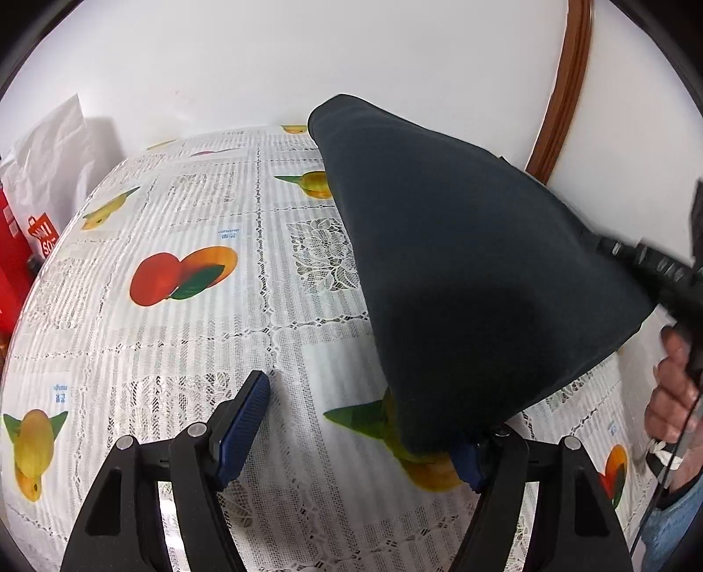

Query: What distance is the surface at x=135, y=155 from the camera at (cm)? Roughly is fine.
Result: 30
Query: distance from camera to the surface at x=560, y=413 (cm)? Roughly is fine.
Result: 12
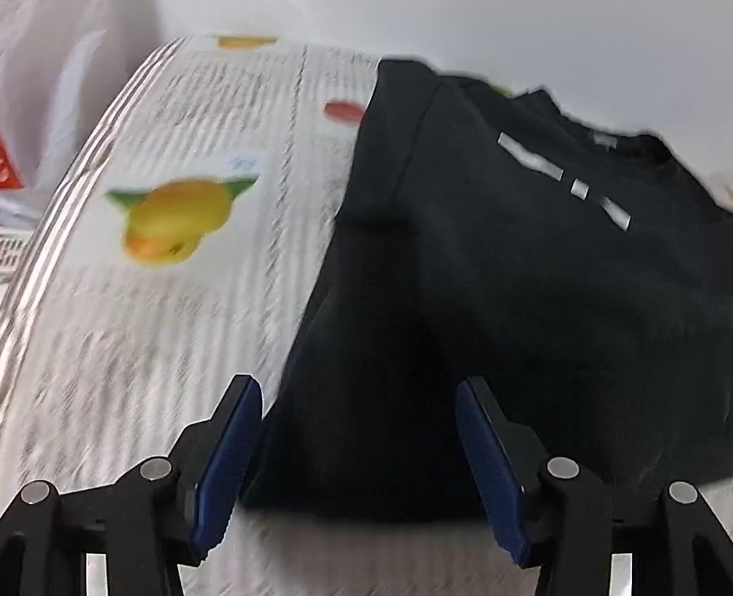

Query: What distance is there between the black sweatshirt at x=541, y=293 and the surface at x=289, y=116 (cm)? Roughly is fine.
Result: 20
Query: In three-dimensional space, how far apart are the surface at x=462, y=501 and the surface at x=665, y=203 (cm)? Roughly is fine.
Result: 36
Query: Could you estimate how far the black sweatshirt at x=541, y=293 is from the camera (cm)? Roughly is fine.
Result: 21
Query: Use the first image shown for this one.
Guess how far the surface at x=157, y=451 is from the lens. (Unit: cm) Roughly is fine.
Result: 6
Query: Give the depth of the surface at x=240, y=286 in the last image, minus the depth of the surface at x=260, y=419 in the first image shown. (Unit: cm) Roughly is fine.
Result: 10
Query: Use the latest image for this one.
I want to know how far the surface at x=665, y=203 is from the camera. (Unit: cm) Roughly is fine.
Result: 34
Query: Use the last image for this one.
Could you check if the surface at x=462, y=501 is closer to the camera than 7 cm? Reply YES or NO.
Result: NO
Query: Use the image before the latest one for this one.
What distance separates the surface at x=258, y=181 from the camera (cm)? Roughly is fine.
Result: 25
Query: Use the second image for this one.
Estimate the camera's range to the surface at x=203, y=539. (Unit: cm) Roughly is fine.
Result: 6
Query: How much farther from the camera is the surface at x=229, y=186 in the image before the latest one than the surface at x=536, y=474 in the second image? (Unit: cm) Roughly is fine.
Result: 17
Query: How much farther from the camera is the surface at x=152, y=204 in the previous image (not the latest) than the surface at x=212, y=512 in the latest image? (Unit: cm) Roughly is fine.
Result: 14
